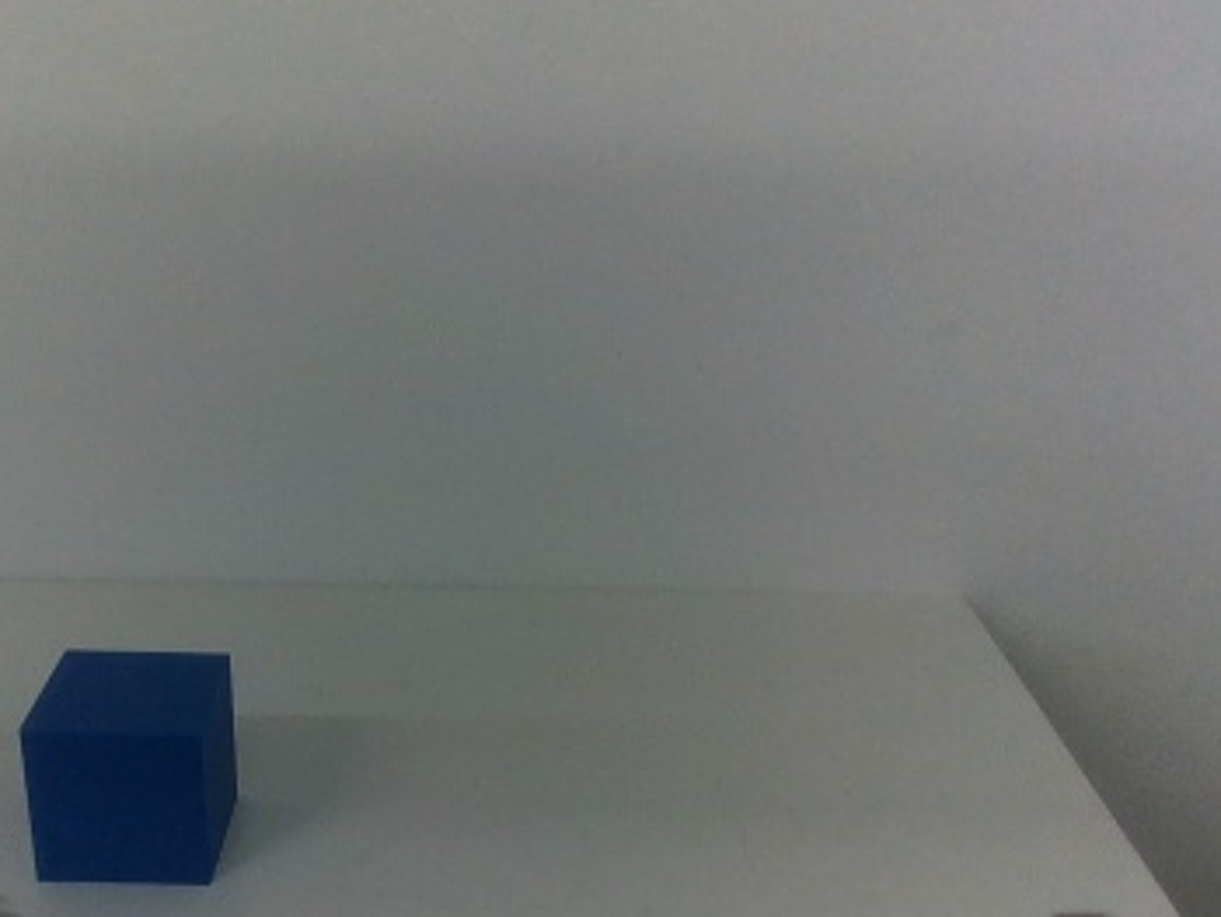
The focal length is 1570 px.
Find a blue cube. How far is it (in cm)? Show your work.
Position in the image: (130, 720)
Edge pixels: (129, 653), (129, 880)
Span in the image = 880 - 653 = 227 px
Actual span ≈ 6.8 cm
Distance = focal length × actual span / span in the image = 1570 × 6.8 / 227 = 47.0 cm
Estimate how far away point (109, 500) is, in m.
0.645
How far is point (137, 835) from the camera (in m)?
0.450
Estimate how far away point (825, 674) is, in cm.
59.0
